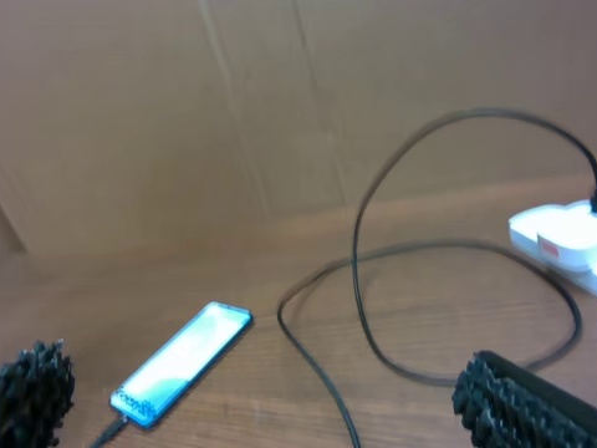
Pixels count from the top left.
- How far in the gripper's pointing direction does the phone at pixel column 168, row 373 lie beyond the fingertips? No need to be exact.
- That'd be 24 cm.
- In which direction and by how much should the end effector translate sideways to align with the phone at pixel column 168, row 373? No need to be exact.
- 11 cm left to line up with the phone at pixel column 168, row 373.
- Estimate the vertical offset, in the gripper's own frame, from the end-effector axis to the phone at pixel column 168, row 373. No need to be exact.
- The up/down offset of the phone at pixel column 168, row 373 from the tool axis, in the gripper frame, is 24 cm down.
